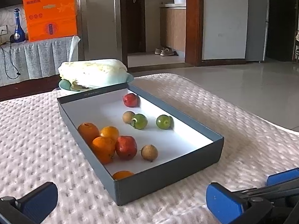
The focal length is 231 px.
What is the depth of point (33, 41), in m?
1.64
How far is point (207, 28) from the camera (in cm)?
255.2
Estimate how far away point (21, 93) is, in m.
1.76
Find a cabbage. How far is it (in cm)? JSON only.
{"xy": [93, 73], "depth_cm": 57.9}
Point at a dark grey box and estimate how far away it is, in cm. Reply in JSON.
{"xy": [163, 180], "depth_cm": 28.7}
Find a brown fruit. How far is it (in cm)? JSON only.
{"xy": [149, 152], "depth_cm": 33.6}
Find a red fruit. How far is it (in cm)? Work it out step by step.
Location: (126, 147)
Opposite edges: (126, 136), (126, 160)
Size in pixels = 160 - 136 = 24 px
True size: about 3.7 cm
Distance = focal length * true size / size in pixels = 231 * 3.7 / 24 = 35.6 cm
